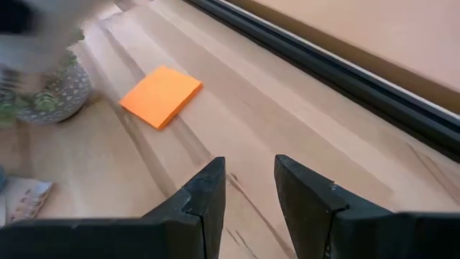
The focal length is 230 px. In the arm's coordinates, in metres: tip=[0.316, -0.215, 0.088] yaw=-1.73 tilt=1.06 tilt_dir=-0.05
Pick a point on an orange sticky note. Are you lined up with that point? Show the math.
Orange sticky note: pixel (162, 93)
Spot straight below the gripper: (267, 225)
Offset right in the image ≈ -0.109 m
Offset up in the image ≈ 0.154 m
Image right, in the arm's axes = (cos(yaw), sin(yaw)) = (cos(-1.73), sin(-1.73)) = (-0.159, -0.987)
Image up, in the arm's axes = (-sin(yaw), cos(yaw)) = (0.987, -0.159)
Move = offset right × image right + offset up × image up = -0.109 × (-0.159, -0.987) + 0.154 × (0.987, -0.159) = (0.169, 0.083) m
Target = tip + move = (0.316, -0.215) + (0.169, 0.083) = (0.485, -0.132) m
Distance to move = √(0.169² + 0.083²) = 0.188 m
Lined up (within 0.02 m)? 0.188 ≥ 0.02, so no
